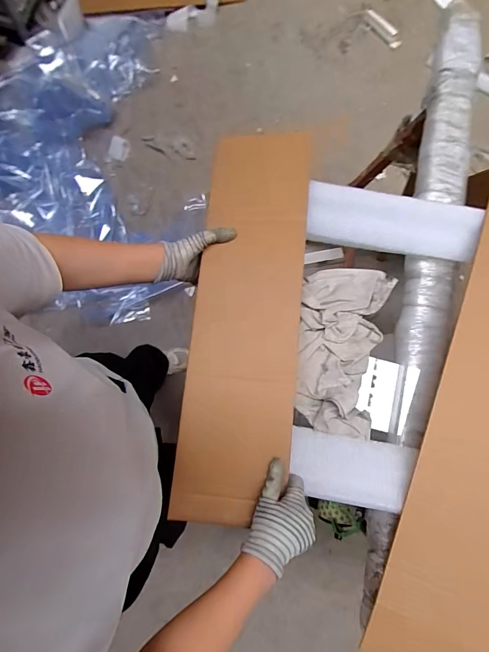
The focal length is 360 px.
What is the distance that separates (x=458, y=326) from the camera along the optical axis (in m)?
0.604

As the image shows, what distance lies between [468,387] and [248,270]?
419 mm

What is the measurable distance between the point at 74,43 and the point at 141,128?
0.444m

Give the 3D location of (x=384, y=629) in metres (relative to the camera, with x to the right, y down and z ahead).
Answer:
(0.189, 0.411, 0.482)

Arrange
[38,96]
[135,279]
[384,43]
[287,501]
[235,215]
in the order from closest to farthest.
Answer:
[287,501], [135,279], [235,215], [38,96], [384,43]

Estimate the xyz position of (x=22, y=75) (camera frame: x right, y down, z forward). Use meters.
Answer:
(-0.957, -1.081, 1.539)

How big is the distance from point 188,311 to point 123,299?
27.2 centimetres

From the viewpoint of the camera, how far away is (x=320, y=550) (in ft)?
4.400

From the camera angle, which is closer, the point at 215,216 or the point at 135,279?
the point at 135,279

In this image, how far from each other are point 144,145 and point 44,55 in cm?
53.8

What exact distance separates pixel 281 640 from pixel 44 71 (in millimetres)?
2489

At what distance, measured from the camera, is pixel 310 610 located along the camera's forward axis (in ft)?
4.156

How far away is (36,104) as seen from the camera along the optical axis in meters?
1.536

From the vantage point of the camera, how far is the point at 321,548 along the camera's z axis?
4.396 feet

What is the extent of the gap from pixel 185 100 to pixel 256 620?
2.168 meters

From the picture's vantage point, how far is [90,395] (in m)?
0.346

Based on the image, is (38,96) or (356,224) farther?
(38,96)

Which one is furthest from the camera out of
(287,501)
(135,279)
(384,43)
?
(384,43)

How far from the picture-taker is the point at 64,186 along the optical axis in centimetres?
153.4

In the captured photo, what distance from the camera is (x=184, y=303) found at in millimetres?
1480

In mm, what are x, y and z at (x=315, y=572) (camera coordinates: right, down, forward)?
(263, 908, 1314)

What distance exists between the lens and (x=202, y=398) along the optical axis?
0.562 m

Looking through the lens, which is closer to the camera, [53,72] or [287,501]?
[287,501]
